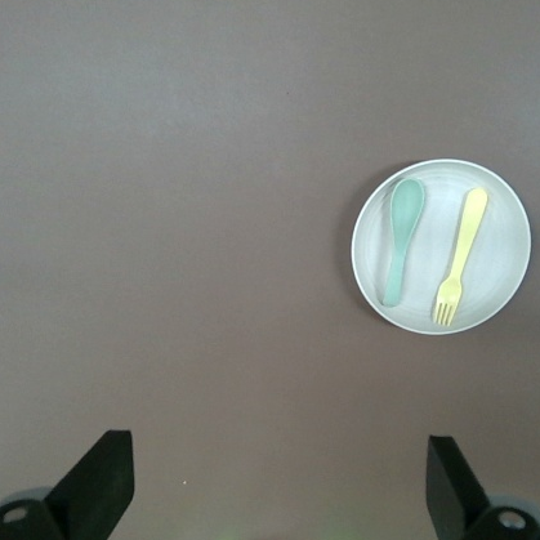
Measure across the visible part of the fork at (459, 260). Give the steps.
Actual size ≈ 16.3 cm
Opposite edges: (440, 324), (481, 188)
Size in pixels = √((481 - 440)² + (324 - 188)²) = 142 px
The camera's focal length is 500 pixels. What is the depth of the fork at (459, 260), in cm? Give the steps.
Depth = focal length · actual size / size in pixels = 500 · 16.3 / 142 = 57.4 cm
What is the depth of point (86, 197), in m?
0.578
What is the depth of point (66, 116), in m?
0.557
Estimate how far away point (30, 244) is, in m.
0.593
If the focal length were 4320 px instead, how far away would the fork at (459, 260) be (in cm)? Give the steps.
Depth = focal length · actual size / size in pixels = 4320 · 16.3 / 142 = 495.9 cm
